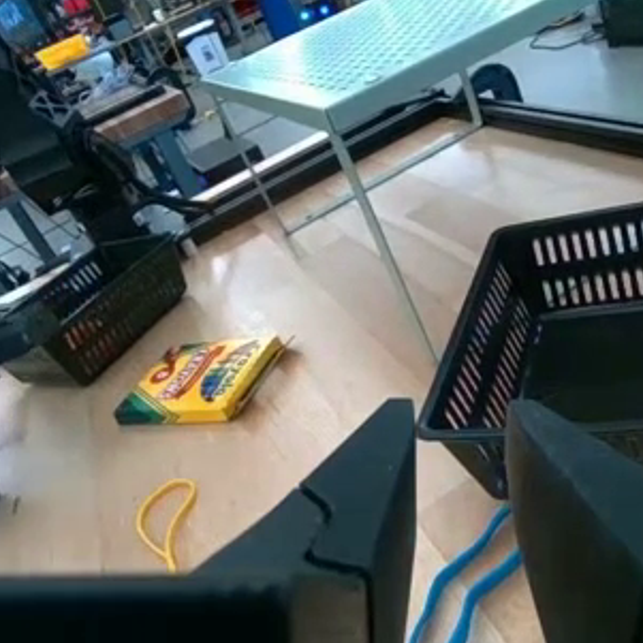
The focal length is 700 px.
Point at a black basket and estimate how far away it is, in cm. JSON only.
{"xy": [118, 287], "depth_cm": 55.1}
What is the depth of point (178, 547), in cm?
33.8
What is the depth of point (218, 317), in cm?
54.4
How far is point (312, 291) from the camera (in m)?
0.520
